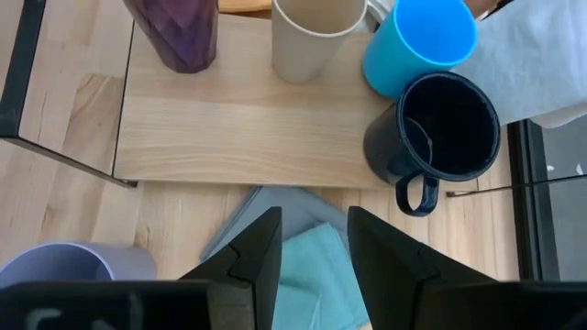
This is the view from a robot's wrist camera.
[INFO] vertical error from the tool axis to the blue cloth at [316, 266], wrist view: down: 6 inches
[INFO] the navy mug at [431, 140] from gripper fingertips: 11 inches
[INFO] Hand cam up/down from the tool axis for the light blue mug at [425, 39]: up
[INFO] estimated depth of the light blue mug at [425, 39]: 12 inches
[INFO] TCP approach distance the handle at [428, 201]: 6 inches
[INFO] the light blue mug at [425, 39] lateral position vs fingertips: right: 5 inches
[INFO] the handle at [428, 201] left/right of gripper: right
[INFO] forward TCP travel left to the blue cloth at [316, 266]: 7 inches
